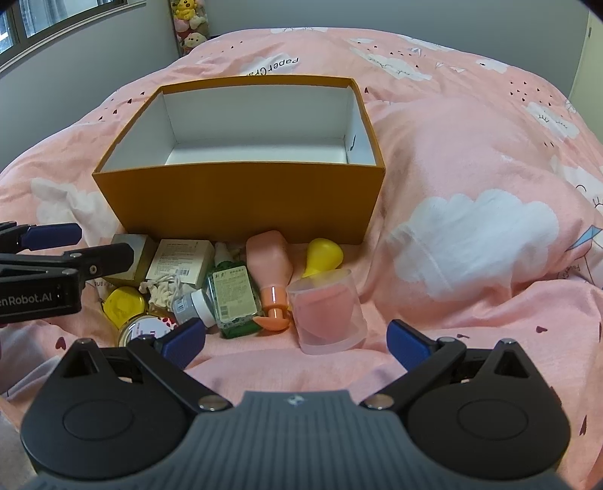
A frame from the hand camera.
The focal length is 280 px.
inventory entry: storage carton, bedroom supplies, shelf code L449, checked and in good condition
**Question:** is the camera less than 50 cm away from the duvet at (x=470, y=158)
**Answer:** Yes.

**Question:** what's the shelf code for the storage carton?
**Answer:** L449

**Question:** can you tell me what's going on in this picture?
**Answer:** an open, empty box sits on a pink printed bed cover with a bunch of small bottles and containers in front of it, and black robot grippers reach in from the edges.

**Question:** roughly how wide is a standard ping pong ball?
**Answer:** a standard ping pong ball is 40 millimetres across.

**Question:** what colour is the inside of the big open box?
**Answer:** the inside of the box is white.

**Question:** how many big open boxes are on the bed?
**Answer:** just one

